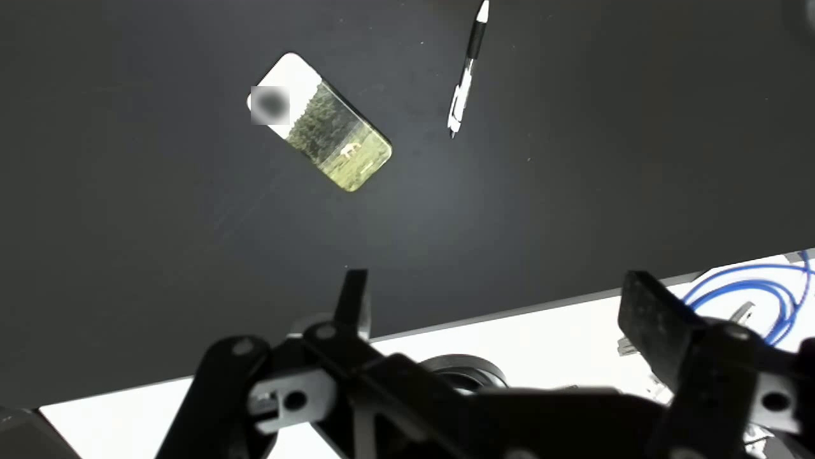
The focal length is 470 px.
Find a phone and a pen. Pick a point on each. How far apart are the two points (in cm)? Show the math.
Phone: at (295, 104), depth ≈ 48.1 cm
Pen: at (479, 26), depth ≈ 46.1 cm
Difference across the image ≈ 20.0 cm
Depth difference = 48.1 - 46.1 = 2.0 cm
Distance = sqrt(difference across the image^2 + depth difference^2) = sqrt(20.0^2 + 2.0^2) = 20.1 cm
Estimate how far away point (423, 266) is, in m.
0.61
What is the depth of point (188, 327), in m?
0.63
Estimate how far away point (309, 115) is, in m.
0.49
